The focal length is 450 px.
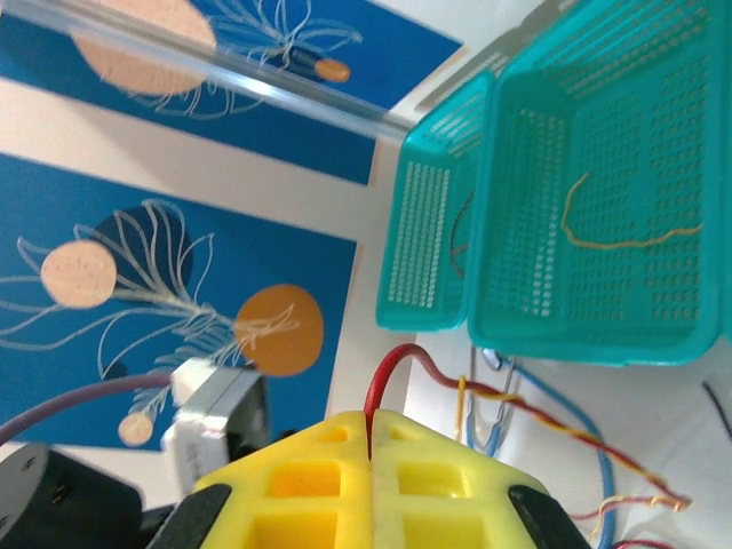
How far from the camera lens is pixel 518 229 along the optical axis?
0.53 meters

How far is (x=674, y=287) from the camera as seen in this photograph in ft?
1.32

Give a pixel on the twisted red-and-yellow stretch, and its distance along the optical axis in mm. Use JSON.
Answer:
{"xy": [561, 432], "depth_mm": 486}

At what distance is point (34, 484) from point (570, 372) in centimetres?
47.6

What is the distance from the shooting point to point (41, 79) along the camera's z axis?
2.231 feet

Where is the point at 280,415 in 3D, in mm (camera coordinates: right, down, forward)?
(-146, 249, 791)

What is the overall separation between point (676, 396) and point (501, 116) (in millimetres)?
354

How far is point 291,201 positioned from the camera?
813mm

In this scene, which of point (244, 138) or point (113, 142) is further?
point (244, 138)

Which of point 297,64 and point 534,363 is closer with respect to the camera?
point 534,363

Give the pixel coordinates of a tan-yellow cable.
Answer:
[623, 244]

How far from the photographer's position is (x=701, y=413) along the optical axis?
0.36 metres

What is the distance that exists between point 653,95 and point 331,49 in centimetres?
44.6

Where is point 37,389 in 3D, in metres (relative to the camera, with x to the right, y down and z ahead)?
(-0.487, 0.172, 0.664)

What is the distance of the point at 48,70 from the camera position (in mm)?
684

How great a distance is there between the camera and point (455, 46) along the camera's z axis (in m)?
0.62

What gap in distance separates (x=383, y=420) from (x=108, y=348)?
0.74m

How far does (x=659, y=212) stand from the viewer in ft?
1.41

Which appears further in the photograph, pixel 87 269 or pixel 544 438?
pixel 87 269
